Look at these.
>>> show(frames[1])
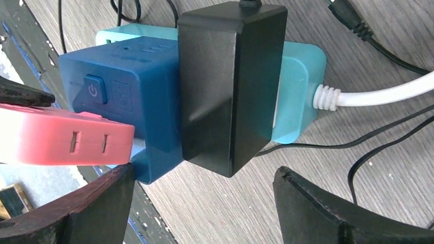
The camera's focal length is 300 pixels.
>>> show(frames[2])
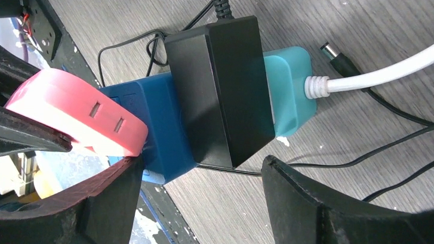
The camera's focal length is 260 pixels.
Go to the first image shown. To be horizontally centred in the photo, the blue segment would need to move right.
